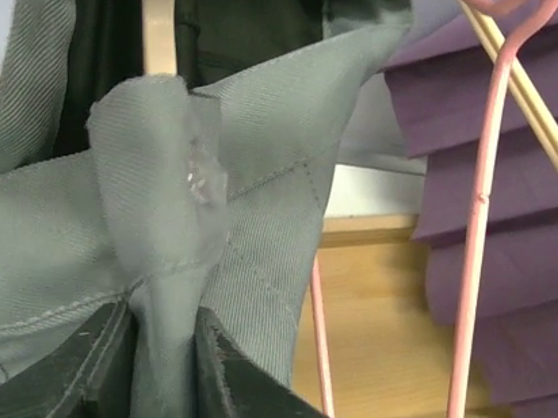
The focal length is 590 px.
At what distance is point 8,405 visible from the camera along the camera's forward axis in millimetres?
75

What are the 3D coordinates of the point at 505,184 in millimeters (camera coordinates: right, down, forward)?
(185, -19, 528)

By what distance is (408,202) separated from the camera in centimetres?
73.9

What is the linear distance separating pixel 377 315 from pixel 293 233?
507 millimetres

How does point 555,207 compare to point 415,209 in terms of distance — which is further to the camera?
point 415,209

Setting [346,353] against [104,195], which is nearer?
[104,195]

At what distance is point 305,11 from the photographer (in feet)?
0.628

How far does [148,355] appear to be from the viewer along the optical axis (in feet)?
0.404

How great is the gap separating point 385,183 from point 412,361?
217mm

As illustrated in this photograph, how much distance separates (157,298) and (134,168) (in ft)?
0.094

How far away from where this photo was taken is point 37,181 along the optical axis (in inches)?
5.10

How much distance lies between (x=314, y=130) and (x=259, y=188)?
23 mm

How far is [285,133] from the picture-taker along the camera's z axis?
0.529 ft

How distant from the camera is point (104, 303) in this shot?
0.133 metres

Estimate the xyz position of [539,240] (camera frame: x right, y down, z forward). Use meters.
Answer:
(0.203, 0.026, 0.504)

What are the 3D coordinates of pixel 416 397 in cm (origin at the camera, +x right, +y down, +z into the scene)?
(13.9, 19.5, 62.4)

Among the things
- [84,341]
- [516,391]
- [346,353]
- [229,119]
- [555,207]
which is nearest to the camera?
[84,341]

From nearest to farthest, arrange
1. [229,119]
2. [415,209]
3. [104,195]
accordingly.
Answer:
[104,195] < [229,119] < [415,209]

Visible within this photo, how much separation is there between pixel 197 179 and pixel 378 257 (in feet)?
1.862

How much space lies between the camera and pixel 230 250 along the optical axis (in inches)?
6.09

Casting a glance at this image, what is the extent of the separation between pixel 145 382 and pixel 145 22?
84mm

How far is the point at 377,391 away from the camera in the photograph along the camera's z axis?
61.3cm

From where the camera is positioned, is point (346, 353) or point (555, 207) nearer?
point (555, 207)
